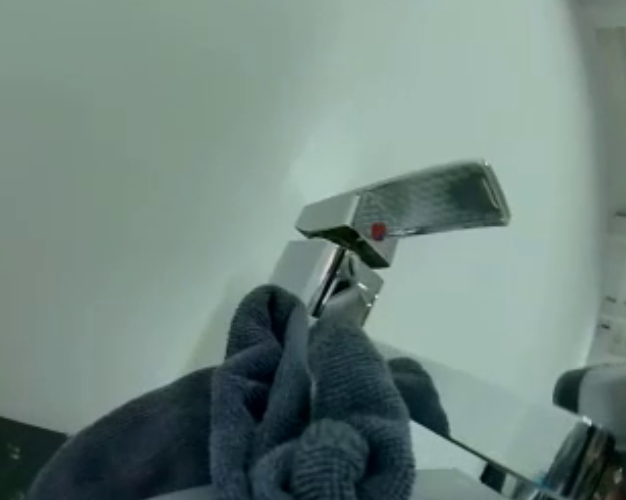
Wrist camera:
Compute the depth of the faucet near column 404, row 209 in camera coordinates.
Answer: The distance between the lens and the faucet near column 404, row 209 is 134 mm.
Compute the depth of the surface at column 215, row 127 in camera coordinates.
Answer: The distance between the lens and the surface at column 215, row 127 is 180 mm.
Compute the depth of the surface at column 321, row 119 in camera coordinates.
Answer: The distance between the lens and the surface at column 321, row 119 is 230 mm.
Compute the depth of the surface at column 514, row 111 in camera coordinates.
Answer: The distance between the lens and the surface at column 514, row 111 is 470 mm.
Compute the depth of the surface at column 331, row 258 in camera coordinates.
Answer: The distance between the lens and the surface at column 331, row 258 is 133 mm.
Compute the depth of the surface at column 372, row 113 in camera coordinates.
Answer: The distance between the lens and the surface at column 372, row 113 is 264 mm.
